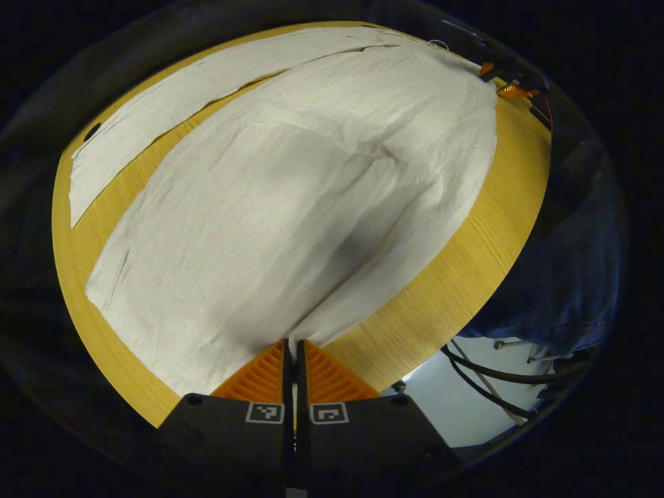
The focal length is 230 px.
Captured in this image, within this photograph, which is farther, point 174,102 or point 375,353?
point 174,102

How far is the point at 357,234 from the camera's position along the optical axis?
0.149 m

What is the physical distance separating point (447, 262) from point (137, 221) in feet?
0.876

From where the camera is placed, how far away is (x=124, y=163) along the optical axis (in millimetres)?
159

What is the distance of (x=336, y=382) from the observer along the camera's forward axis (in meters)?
0.091

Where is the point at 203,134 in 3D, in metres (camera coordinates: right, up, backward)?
(-0.122, 0.133, -0.165)

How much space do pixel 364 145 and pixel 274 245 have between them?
0.116 meters

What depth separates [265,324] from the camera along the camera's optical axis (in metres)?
0.136

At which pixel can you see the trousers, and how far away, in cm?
[283, 207], 14.9 cm

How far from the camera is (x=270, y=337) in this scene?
0.447 ft

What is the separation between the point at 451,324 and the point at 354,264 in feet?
0.307

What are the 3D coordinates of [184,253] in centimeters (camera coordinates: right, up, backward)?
(-11.1, -0.3, -14.1)

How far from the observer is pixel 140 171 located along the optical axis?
0.519 feet

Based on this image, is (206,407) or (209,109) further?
(209,109)

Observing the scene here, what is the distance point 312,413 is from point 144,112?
42.1 cm

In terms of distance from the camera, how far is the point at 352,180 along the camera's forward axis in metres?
0.154

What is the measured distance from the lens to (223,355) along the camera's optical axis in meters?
0.129

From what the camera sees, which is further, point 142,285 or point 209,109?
point 209,109
